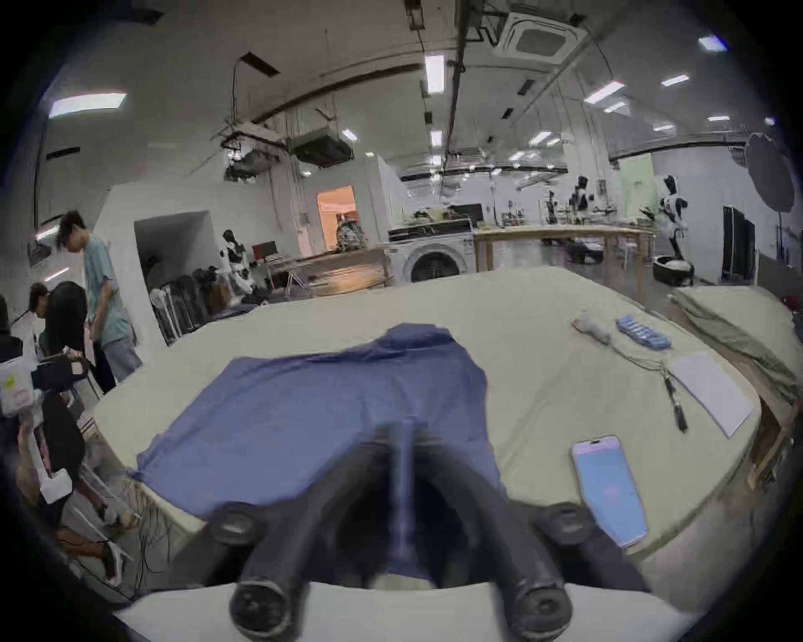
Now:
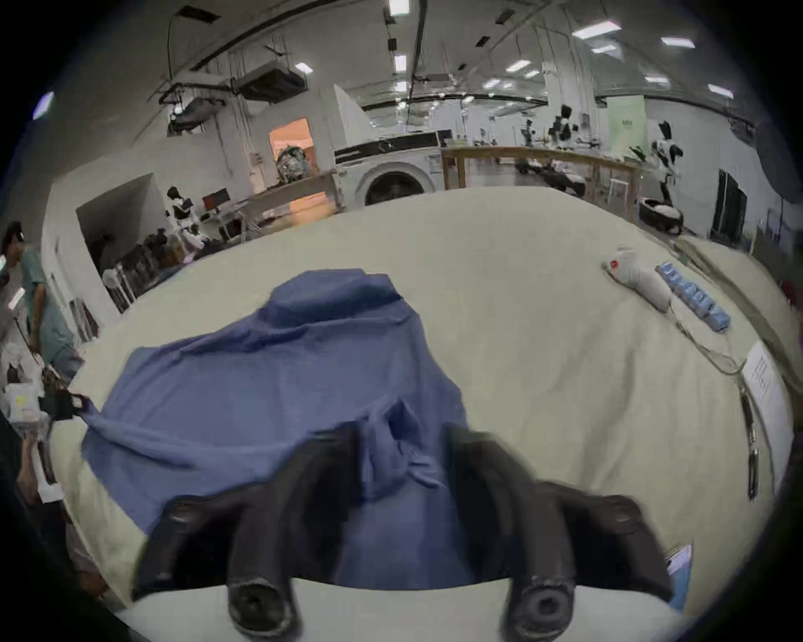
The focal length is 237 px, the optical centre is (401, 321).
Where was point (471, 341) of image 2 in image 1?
[487, 358]
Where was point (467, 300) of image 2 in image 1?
[486, 342]
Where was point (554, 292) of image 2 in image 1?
[533, 338]
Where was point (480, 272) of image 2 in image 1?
[494, 329]
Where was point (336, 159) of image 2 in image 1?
[389, 238]
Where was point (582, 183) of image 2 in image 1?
[600, 250]
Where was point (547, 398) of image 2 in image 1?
[520, 377]
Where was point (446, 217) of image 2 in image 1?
[476, 295]
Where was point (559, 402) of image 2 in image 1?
[525, 379]
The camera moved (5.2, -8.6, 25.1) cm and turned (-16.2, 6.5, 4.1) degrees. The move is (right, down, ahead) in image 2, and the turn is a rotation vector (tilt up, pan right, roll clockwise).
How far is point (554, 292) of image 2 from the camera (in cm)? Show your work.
Same point in image 1: (533, 338)
Lens distortion: too large to triangulate
Depth ≈ 25.1 cm
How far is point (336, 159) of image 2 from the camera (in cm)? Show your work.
Same point in image 1: (389, 238)
Lens distortion: too large to triangulate
Depth ≈ 109.7 cm
